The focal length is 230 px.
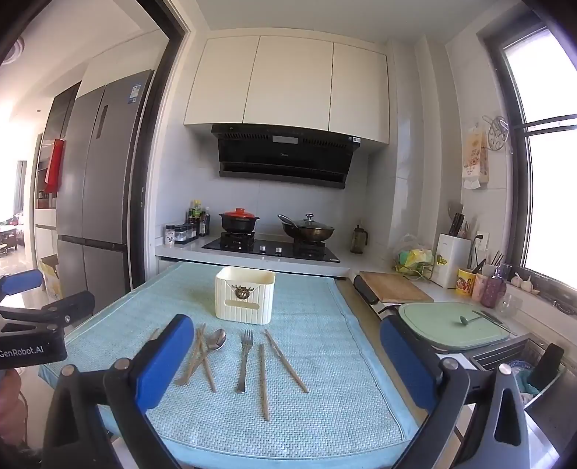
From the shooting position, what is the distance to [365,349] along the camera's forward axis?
50.8 centimetres

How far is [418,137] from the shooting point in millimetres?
1080

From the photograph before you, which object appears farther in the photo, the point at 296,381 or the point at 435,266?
the point at 435,266

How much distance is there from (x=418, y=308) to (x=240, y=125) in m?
1.254

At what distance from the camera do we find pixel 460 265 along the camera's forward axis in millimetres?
837

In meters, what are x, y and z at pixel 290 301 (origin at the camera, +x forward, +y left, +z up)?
(0.778, -0.008, -0.235)

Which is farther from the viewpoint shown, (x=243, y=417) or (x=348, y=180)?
(x=348, y=180)

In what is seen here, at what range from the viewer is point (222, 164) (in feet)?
4.833

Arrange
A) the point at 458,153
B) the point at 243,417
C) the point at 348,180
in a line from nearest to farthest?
1. the point at 243,417
2. the point at 458,153
3. the point at 348,180

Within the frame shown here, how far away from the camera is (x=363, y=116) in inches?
46.49

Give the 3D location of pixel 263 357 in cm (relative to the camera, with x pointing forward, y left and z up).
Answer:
(44.6, 5.6, -27.0)

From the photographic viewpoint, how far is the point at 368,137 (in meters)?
1.199

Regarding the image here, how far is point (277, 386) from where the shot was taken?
0.362 metres

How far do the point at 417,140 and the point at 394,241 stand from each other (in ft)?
2.023

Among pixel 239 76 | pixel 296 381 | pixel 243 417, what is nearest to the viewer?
pixel 243 417

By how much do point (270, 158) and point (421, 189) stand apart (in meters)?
0.956

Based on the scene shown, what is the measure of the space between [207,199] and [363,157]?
1215mm

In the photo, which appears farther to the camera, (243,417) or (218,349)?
(218,349)

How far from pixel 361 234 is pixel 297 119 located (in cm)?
85.4

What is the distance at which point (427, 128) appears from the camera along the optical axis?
1026 millimetres

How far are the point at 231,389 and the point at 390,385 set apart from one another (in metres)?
0.326

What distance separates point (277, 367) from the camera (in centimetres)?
42.1

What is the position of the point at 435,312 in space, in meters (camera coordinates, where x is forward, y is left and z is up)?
(0.557, -0.452, -0.233)
